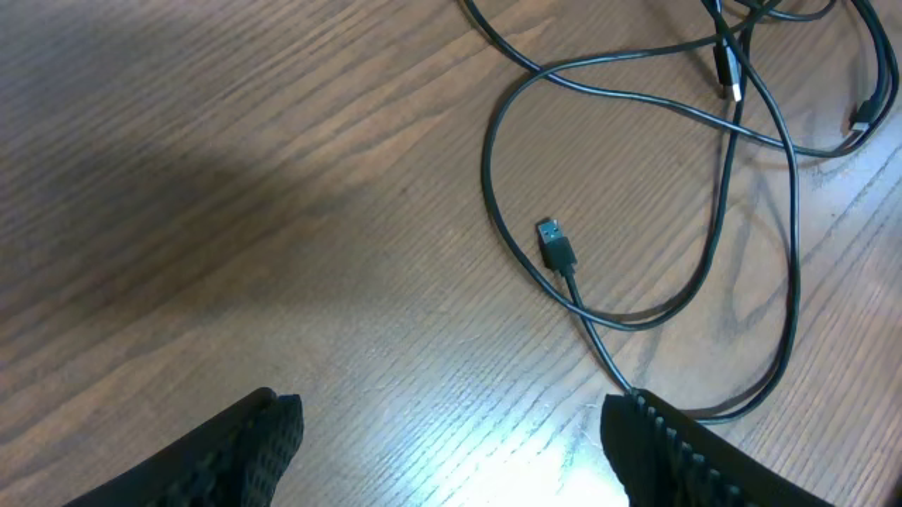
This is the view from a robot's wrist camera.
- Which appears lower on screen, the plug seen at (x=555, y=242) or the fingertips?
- the fingertips
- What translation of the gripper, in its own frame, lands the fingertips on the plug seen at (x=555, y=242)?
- 6.0 centimeters to the right, then 4.1 centimeters down, then 17.5 centimeters forward
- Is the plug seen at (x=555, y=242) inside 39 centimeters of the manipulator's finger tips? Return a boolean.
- true
